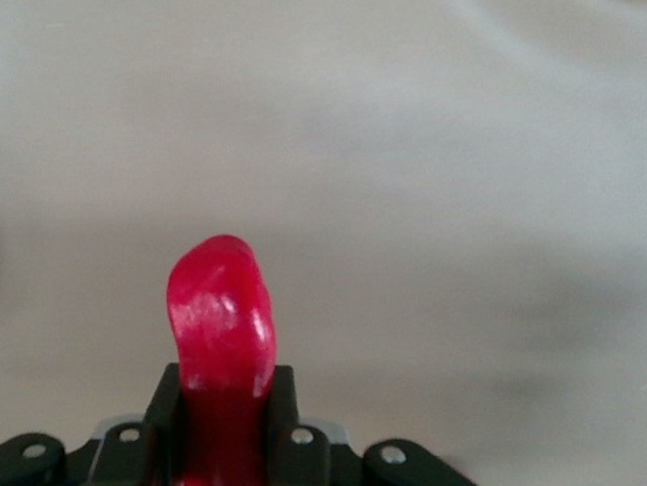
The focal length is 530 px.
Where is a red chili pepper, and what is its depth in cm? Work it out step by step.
Position in the image: (219, 304)
Endpoints: (183, 387), (270, 386)
Size in the image = √((270 − 183)² + (387 − 386)²) = 87 px
Physical size ≈ 2.3 cm
Depth = focal length × physical size ÷ size in the image = 530 × 2.3 ÷ 87 = 14.0 cm
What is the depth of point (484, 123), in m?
0.456
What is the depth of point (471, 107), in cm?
44.8
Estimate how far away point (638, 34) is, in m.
0.472
